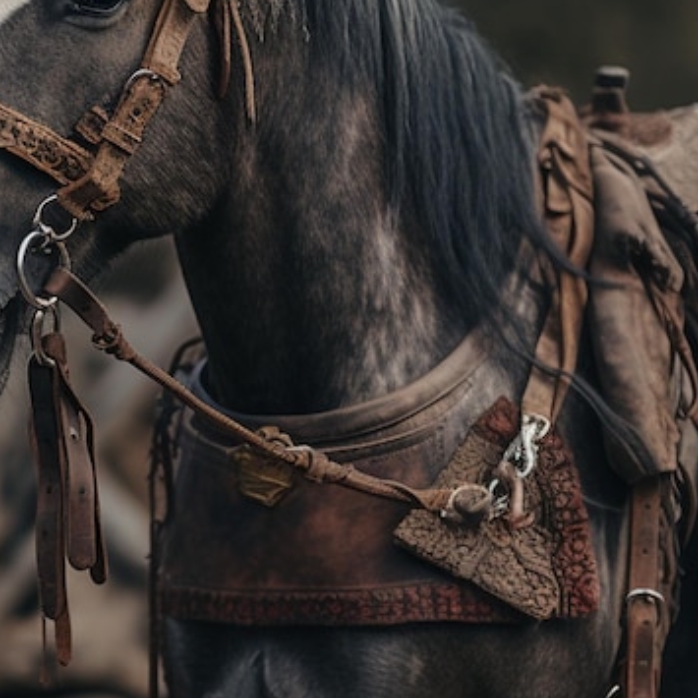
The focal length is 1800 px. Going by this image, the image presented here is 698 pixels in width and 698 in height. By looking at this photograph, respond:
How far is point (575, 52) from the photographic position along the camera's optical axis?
14.6 metres

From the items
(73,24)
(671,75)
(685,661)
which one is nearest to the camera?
(73,24)

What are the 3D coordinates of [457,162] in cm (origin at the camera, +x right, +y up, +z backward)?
(16, 28, -268)

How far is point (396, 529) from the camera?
8.19 feet

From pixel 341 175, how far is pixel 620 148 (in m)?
0.68

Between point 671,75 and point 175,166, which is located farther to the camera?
point 671,75

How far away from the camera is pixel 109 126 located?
7.60 feet

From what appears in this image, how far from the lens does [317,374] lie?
2587 millimetres

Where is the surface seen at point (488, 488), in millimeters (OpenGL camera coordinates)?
(194, -194, -2520)

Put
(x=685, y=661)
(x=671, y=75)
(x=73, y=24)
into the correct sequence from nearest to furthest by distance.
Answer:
(x=73, y=24) → (x=685, y=661) → (x=671, y=75)

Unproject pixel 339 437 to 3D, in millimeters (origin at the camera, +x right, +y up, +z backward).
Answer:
(-14, -125, -2556)

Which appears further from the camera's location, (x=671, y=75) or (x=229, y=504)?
(x=671, y=75)

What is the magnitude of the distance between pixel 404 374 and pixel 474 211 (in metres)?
0.28

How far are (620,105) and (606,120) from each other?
2.0 inches

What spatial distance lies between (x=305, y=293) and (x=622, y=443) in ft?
1.63

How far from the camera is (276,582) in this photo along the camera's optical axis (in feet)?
8.29

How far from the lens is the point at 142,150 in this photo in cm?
237

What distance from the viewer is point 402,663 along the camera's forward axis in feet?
8.10

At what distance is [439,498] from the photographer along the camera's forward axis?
2501 mm

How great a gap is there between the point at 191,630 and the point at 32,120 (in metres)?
0.84

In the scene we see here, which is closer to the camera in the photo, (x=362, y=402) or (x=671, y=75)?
(x=362, y=402)

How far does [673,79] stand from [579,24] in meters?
1.40

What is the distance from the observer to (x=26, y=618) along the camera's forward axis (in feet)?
22.9
